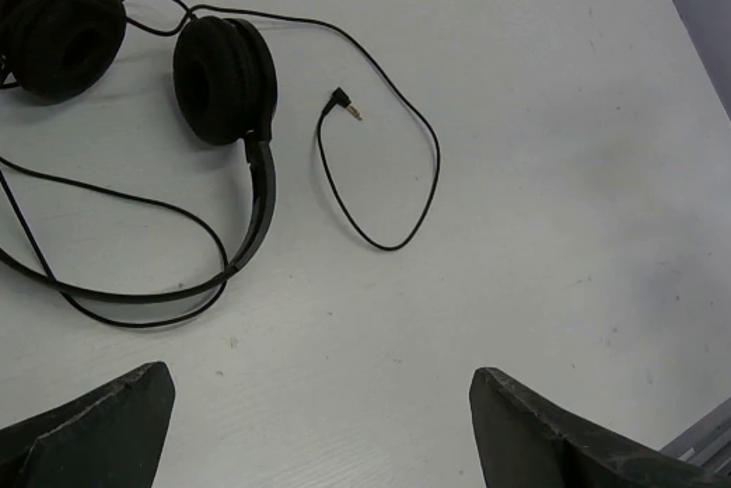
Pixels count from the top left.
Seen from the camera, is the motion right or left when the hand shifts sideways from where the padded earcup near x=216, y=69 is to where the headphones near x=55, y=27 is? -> left
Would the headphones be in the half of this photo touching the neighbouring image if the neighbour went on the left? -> yes
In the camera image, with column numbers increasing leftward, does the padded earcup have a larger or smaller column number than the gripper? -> larger
